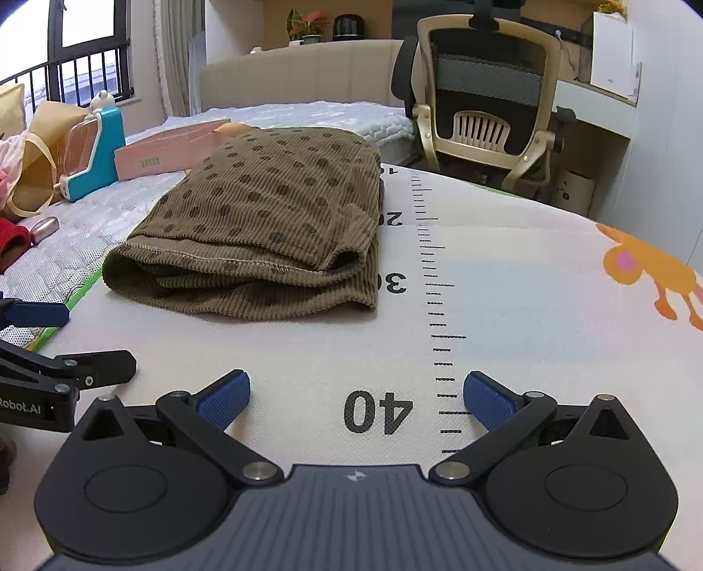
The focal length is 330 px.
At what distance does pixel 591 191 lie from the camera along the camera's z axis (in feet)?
4.617

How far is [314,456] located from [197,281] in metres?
0.141

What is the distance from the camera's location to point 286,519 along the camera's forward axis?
1.70 inches

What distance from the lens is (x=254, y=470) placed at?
0.187 ft

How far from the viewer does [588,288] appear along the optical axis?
227 millimetres

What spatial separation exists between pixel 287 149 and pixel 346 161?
0.190 feet

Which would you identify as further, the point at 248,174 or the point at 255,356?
the point at 248,174

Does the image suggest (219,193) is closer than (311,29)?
Yes

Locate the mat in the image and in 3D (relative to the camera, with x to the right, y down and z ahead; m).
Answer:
[505, 308], at (0.102, 0.006, 0.211)

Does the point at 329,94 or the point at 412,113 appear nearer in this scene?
the point at 412,113

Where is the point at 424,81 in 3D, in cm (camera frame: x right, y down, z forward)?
(23.1, -77.6, 95.7)

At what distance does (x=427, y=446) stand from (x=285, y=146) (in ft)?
0.917

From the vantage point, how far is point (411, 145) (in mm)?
1048

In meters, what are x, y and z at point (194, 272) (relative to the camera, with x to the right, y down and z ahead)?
(-0.114, -0.019, 0.205)

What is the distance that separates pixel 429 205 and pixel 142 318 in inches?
11.40

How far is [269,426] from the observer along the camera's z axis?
0.144 meters

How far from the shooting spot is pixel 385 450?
136 mm

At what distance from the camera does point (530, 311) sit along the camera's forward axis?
8.18 inches
